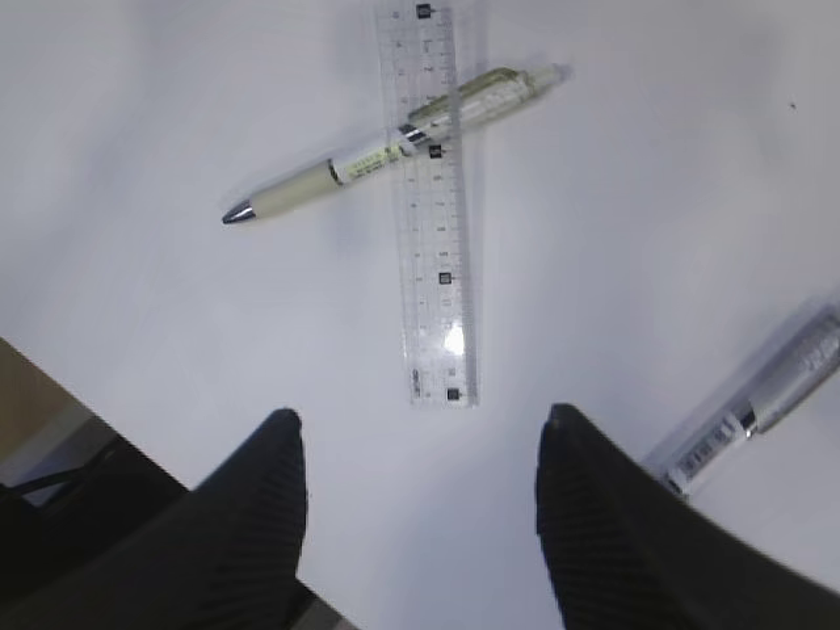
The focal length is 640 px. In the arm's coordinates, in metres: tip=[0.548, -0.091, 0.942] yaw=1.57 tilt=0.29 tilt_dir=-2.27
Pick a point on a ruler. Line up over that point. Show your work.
Ruler: at (415, 36)
Spot straight below the gripper: (491, 266)
Gap right in the picture ≈ -0.032 m
Gap up in the picture ≈ 0.089 m
Picture right, in the arm's axes = (cos(yaw), sin(yaw)) = (cos(1.57), sin(1.57)) = (0.001, 1.000)
Picture up, in the arm's axes = (-sin(yaw), cos(yaw)) = (-1.000, 0.001)
Move = gap right * picture right + gap up * picture up = -0.032 * (0.001, 1.000) + 0.089 * (-1.000, 0.001) = (-0.089, -0.032) m
Goal = tip + move = (0.548, -0.091) + (-0.089, -0.032) = (0.459, -0.123) m
Distance to move = sqrt((-0.089)^2 + (-0.032)^2) = 0.095 m
Lined up before the move (within 0.02 m)? 0.095 >= 0.02, so no
